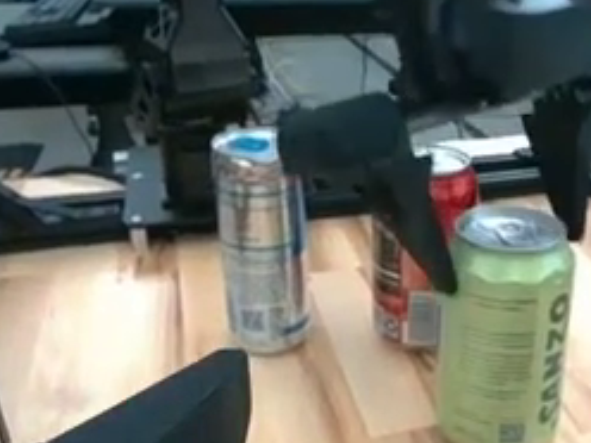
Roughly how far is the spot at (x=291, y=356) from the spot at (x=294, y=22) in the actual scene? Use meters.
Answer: Approx. 0.689 m.
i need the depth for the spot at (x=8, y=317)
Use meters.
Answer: Approx. 0.568 m.
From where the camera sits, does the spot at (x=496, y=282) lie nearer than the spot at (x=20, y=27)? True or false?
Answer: True.
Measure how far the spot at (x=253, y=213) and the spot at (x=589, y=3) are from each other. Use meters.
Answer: Approx. 0.232 m.
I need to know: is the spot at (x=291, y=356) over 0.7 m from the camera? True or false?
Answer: False.
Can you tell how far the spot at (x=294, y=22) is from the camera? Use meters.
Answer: Approx. 1.087 m.
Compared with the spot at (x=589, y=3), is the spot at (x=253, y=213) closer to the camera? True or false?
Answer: False.
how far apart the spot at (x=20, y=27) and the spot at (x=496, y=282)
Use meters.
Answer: Approx. 0.934 m.
